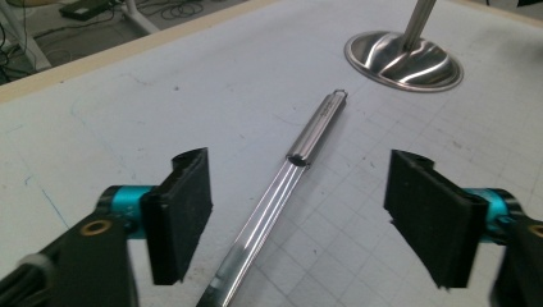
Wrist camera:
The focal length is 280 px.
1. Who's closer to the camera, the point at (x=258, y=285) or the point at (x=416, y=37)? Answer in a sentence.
It's the point at (x=258, y=285).
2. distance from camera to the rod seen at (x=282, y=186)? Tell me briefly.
Estimated at 21.8 centimeters.
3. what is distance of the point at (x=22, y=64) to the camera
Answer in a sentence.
It's 132.6 centimeters away.
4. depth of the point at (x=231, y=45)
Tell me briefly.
About 36.1 centimeters.
